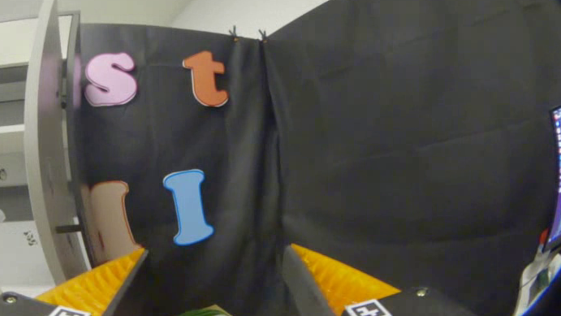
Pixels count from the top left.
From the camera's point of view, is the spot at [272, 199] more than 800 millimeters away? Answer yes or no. yes
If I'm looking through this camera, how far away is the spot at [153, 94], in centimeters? 82.1 centimeters
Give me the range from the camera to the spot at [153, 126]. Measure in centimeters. 80.9 centimeters
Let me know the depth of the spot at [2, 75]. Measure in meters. 0.282 meters
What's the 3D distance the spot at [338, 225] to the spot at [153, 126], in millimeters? 792 millimeters
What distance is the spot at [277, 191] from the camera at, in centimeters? 113.7 centimeters
